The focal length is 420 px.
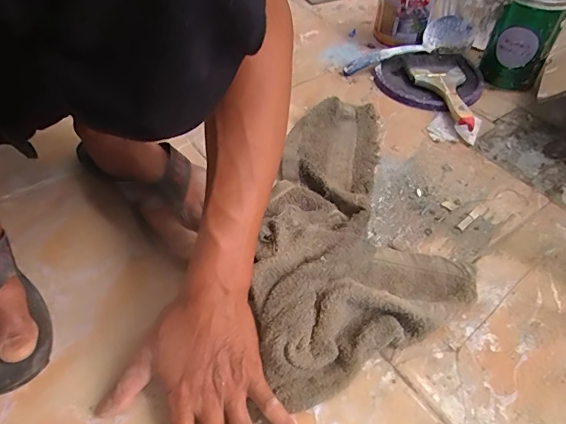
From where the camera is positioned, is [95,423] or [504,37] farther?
[504,37]

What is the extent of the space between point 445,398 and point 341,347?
0.336ft

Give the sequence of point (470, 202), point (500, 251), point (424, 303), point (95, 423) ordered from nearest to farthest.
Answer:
point (95, 423), point (424, 303), point (500, 251), point (470, 202)

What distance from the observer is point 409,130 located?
62.2 cm

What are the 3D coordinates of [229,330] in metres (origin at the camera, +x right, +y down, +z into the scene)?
(-0.045, 0.102, 0.363)

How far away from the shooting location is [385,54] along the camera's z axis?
723 millimetres

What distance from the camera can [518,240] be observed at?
0.491m

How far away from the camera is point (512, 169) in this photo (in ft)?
1.872

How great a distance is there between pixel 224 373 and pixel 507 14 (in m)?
0.691

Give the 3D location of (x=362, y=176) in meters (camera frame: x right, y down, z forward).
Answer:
(0.105, -0.046, 0.548)

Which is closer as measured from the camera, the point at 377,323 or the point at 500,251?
the point at 377,323

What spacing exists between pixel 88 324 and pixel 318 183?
29.4 cm

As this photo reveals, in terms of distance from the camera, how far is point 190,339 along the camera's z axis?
35.6 centimetres

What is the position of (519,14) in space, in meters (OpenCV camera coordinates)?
(0.371, -0.310, 0.640)

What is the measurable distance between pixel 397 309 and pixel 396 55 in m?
0.500

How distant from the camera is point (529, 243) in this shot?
1.600ft

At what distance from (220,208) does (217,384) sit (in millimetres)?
146

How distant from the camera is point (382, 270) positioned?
457mm

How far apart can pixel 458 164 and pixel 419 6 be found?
0.330m

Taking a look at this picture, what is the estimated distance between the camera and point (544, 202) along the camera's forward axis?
53.1 centimetres

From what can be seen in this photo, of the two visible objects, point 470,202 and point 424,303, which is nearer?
point 424,303

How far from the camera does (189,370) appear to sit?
353 millimetres

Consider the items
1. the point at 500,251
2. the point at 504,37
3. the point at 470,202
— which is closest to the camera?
the point at 500,251
